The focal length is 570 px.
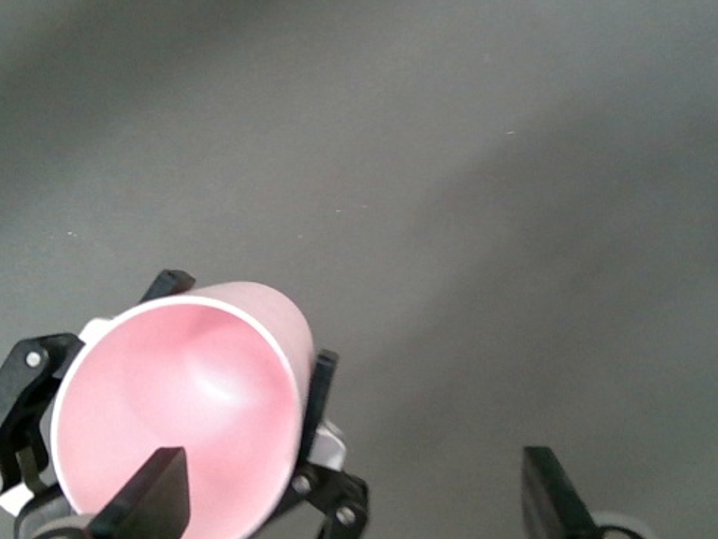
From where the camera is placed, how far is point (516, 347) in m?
0.532

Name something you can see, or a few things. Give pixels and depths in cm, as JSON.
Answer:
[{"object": "cup", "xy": [179, 416], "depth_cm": 22.7}]

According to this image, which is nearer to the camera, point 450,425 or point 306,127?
point 306,127

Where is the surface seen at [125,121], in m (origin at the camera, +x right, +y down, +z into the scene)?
(-0.203, -0.129, 0.500)

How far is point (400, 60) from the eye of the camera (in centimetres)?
47.5

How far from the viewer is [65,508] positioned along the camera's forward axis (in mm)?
204

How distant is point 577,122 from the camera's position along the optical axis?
1.572 feet

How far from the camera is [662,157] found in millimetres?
482

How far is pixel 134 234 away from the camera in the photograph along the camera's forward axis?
52.4 centimetres

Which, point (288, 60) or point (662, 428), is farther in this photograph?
point (662, 428)

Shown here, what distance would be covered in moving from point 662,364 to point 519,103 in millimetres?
284

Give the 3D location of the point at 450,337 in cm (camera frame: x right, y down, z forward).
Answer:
(8.6, 6.3, 53.3)

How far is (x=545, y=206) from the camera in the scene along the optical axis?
498 millimetres

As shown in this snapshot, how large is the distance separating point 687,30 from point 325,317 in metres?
0.398

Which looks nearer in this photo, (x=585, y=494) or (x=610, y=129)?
(x=610, y=129)

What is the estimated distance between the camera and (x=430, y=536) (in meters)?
0.588

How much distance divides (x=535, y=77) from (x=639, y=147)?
0.111 metres

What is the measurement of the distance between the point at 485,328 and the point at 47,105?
437 mm
